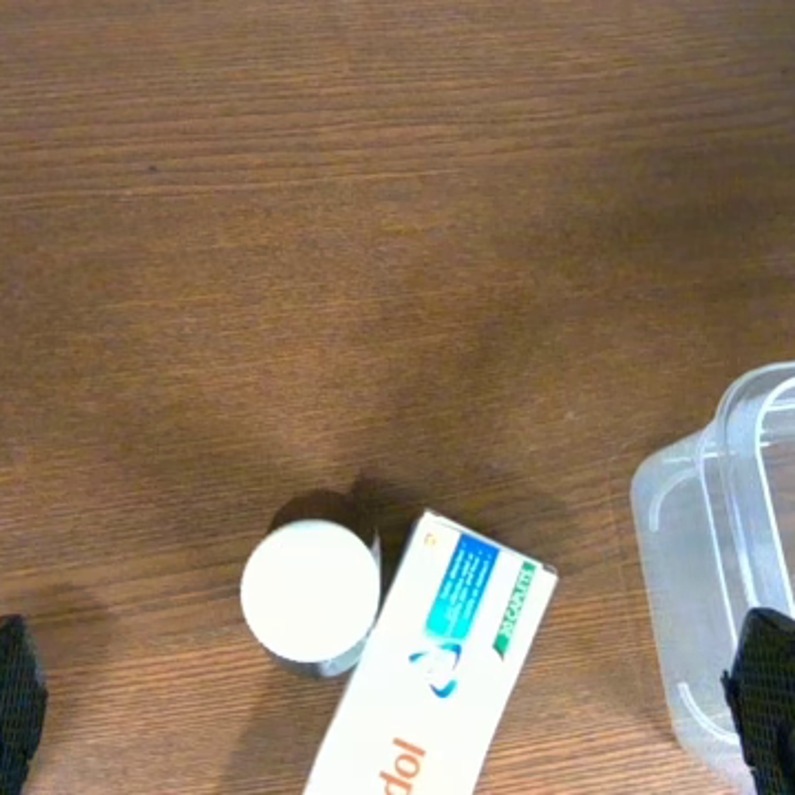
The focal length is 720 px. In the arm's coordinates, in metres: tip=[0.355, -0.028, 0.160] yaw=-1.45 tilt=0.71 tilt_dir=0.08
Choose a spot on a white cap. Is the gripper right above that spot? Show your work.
White cap: at (310, 588)
Going straight down, the gripper lands at: (376, 627)
Error right in the picture ≈ -0.014 m
Error up in the picture ≈ 0.008 m
Picture right, in the arm's axes = (cos(yaw), sin(yaw)) = (cos(-1.45), sin(-1.45)) = (0.121, -0.993)
Picture up, in the arm's axes = (-sin(yaw), cos(yaw)) = (0.993, 0.121)
Move = error right × picture right + error up × picture up = -0.014 × (0.121, -0.993) + 0.008 × (0.993, 0.121) = (0.006, 0.015) m
Goal = tip + move = (0.355, -0.028) + (0.006, 0.015) = (0.361, -0.013) m
Distance to move = √(0.006² + 0.015²) = 0.016 m
Lined up (within 0.02 m)? 0.016 < 0.02, so yes
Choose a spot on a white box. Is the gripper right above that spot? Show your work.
White box: at (407, 738)
Going straight down, the gripper lands at: (376, 627)
Error right in the picture ≈ 0.012 m
Error up in the picture ≈ -0.037 m
Picture right, in the arm's axes = (cos(yaw), sin(yaw)) = (cos(-1.45), sin(-1.45)) = (0.121, -0.993)
Picture up, in the arm's axes = (-sin(yaw), cos(yaw)) = (0.993, 0.121)
Move = error right × picture right + error up × picture up = 0.012 × (0.121, -0.993) + (-0.037) × (0.993, 0.121) = (-0.035, -0.016) m
Goal = tip + move = (0.355, -0.028) + (-0.035, -0.016) = (0.320, -0.044) m
Distance to move = √((-0.035)² + (-0.016)²) = 0.038 m
Lined up (within 0.02 m)? 0.038 ≥ 0.02, so no
